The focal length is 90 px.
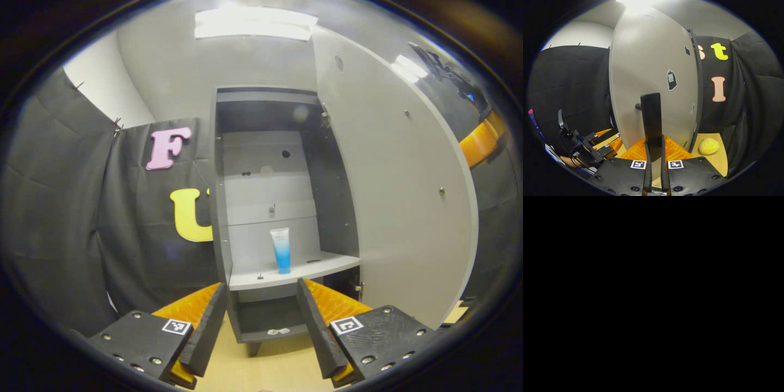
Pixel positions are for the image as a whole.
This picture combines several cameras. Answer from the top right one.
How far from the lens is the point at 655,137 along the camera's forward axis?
0.368 ft

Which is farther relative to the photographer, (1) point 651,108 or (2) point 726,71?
(2) point 726,71

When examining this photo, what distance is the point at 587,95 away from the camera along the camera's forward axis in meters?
0.719

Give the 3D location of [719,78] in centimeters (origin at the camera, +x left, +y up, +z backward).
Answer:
(-64.8, 22.2, -66.7)

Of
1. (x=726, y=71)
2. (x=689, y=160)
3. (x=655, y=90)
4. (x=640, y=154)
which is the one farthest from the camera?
(x=726, y=71)

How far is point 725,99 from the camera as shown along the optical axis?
0.669 meters

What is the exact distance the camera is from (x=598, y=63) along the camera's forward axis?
793 millimetres

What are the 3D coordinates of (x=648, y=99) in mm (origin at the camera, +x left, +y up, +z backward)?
(6, -2, -102)

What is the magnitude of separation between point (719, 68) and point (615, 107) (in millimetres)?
964

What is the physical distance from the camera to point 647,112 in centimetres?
10.3

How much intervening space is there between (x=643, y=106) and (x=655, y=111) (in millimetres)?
20

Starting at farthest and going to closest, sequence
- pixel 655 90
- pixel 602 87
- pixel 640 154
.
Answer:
pixel 602 87 → pixel 655 90 → pixel 640 154

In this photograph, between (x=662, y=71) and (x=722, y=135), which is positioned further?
(x=722, y=135)

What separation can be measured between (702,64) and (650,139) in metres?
0.905

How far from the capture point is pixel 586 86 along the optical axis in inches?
27.91

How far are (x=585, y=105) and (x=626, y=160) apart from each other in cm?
92.5

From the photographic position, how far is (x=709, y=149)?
0.399m

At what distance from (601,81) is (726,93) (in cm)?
134.1

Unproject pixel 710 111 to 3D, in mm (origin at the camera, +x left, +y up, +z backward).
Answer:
(-596, -152, -754)

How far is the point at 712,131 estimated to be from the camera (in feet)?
2.534

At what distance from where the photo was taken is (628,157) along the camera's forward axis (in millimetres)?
74

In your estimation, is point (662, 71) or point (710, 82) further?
point (710, 82)

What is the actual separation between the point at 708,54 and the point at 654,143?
976 mm
